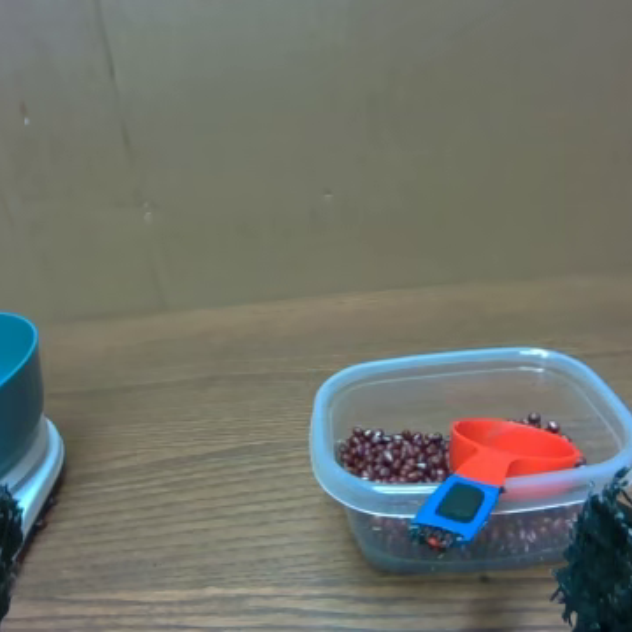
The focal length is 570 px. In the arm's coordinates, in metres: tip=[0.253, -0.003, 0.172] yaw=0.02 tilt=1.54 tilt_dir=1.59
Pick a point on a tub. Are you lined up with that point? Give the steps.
Tub: pixel (397, 459)
Where the gripper would land if lowered vertically: below the image
Offset right in the image ≈ 0.039 m
Offset up in the image ≈ 0.195 m
Image right, in the arm's axes = (cos(yaw), sin(yaw)) = (cos(0.02), sin(0.02)) = (1.000, 0.020)
Image up, in the arm's axes = (-sin(yaw), cos(yaw)) = (-0.020, 1.000)
Move = offset right * image right + offset up * image up = 0.039 * (1.000, 0.020) + 0.195 * (-0.020, 1.000) = (0.035, 0.196) m
New position = tip + move = (0.253, -0.003) + (0.035, 0.196) = (0.288, 0.193) m
Length of the move = sqrt(0.035^2 + 0.196^2) = 0.199 m
Lined up (within 0.02 m)? 0.199 >= 0.02, so no
